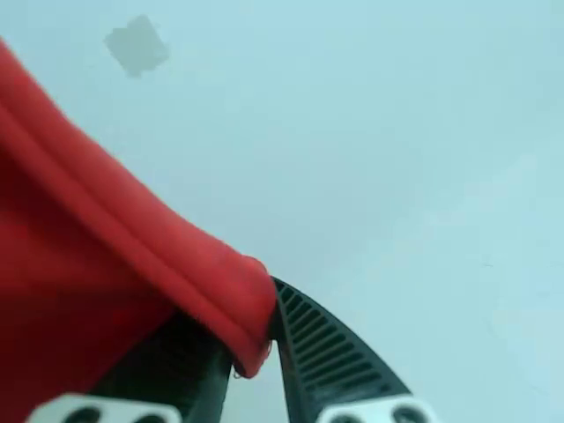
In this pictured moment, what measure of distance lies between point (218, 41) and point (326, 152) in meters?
0.178

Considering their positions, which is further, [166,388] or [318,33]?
[318,33]

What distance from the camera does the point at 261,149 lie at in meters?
0.452

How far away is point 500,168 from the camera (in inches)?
17.40

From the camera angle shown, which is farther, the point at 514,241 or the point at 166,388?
the point at 514,241

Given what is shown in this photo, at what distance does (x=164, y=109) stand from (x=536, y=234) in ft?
1.439

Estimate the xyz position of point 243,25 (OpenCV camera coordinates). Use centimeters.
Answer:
(-5.4, -21.3, 45.8)

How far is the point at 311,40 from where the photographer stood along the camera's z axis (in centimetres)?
45.4

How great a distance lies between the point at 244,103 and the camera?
1.491 ft

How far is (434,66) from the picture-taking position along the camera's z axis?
0.449m

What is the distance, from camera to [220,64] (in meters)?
0.457

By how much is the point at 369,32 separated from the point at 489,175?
21.0cm

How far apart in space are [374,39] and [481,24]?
121mm

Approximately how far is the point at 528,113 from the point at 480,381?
299 mm

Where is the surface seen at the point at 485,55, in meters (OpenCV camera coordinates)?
(0.218, -0.176, 0.447)

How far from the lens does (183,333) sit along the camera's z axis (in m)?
0.103

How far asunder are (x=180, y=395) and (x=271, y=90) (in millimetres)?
412

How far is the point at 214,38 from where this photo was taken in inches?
18.02

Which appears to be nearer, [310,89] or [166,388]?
[166,388]

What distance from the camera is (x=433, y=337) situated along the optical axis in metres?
0.437

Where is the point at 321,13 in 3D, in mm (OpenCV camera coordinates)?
(35, -226, 455)
